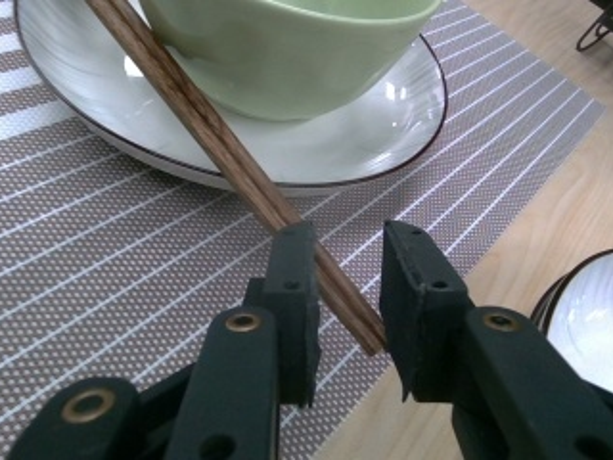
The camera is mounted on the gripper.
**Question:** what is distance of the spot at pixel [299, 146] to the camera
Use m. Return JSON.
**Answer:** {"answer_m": 0.181}

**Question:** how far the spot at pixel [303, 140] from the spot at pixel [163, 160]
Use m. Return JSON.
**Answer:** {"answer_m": 0.082}

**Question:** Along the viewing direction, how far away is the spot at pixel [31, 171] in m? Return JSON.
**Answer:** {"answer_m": 0.146}

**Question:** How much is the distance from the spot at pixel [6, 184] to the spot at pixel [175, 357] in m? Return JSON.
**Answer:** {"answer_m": 0.084}

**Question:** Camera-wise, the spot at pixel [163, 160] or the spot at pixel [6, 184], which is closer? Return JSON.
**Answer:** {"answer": "spot at pixel [163, 160]"}

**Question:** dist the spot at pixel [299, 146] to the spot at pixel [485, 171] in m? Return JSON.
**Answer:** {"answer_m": 0.109}

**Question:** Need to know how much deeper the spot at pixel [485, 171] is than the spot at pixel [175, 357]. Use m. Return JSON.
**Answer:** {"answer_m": 0.098}

